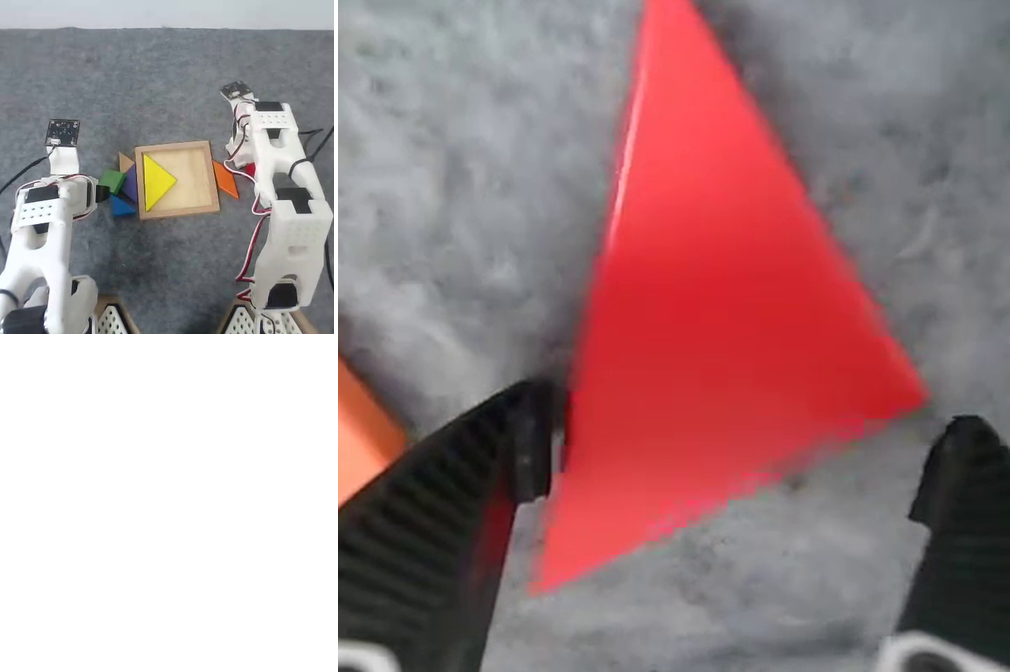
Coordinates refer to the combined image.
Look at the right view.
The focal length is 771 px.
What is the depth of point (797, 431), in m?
0.113
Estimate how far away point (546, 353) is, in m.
0.118
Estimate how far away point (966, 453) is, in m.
0.104
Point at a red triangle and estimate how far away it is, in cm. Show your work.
Position in the image: (728, 301)
Edges: (594, 279), (890, 336)
Span in pixels = sqrt((890 - 594)^2 + (336 - 279)^2) = 301 px
Real span ≈ 4.3 cm
Depth = focal length * real span / span in pixels = 771 * 4.3 / 301 = 11.0 cm
